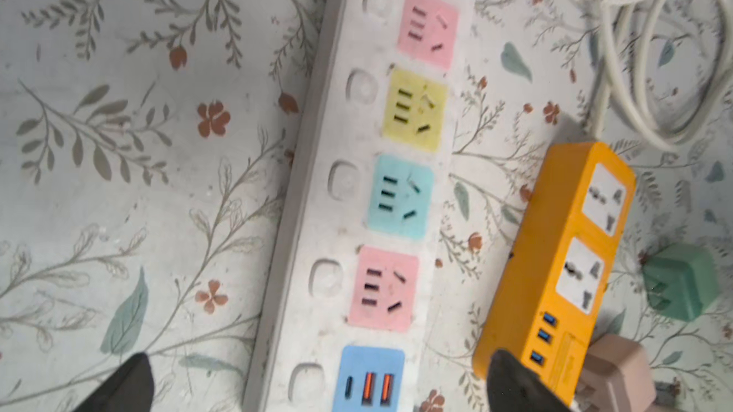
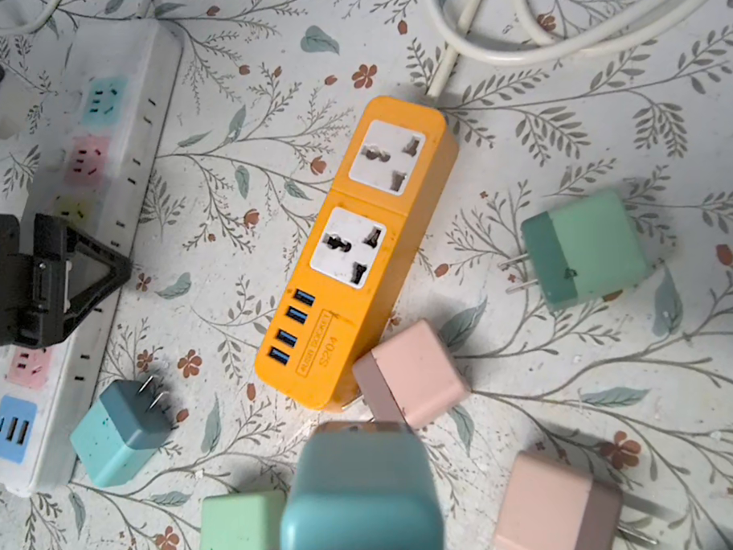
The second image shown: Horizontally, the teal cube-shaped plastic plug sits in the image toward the right.
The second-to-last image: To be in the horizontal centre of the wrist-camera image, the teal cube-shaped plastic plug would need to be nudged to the left.
